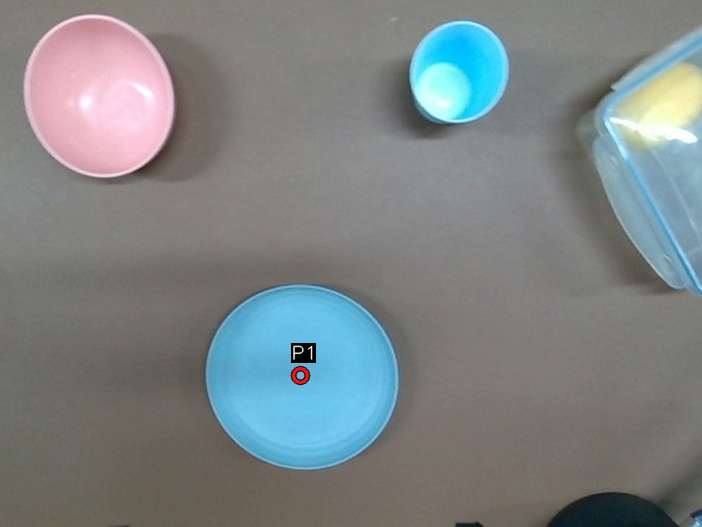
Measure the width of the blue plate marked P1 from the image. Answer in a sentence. Edge to edge, the blue plate marked P1 spans 20 cm.
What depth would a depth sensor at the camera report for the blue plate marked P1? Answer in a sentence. In camera coordinates, the blue plate marked P1 has a depth of 58 cm.
